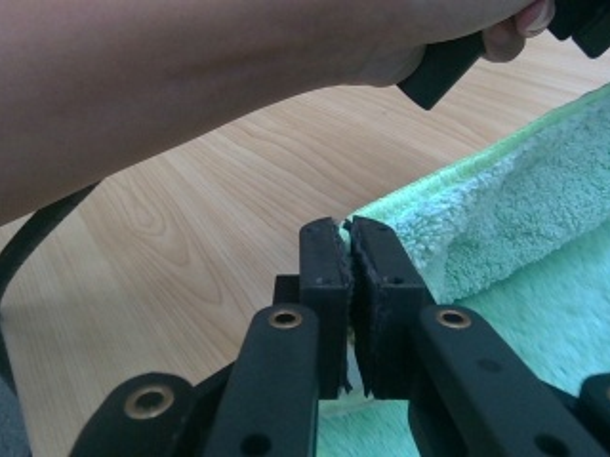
What's the distance from my viewpoint to the spot at 187,343, in cm? Digits only.
20.5
Can you estimate how far the spot at 319,282 is from the spot at 187,343, in cm? Digits only.
14.9
Judging from the image, how far is the spot at 176,172 from the spot at 33,269, in cm? Digits only.
11.8
For this image, determine the depth of the spot at 426,389. Report lengths in cm. Digits only.
6.9
Under 20 centimetres from the camera, the spot at 319,282? (Y/N)
Y
Looking at this photo, what's the depth of the spot at 298,360, in cm? Digits only.
6.0
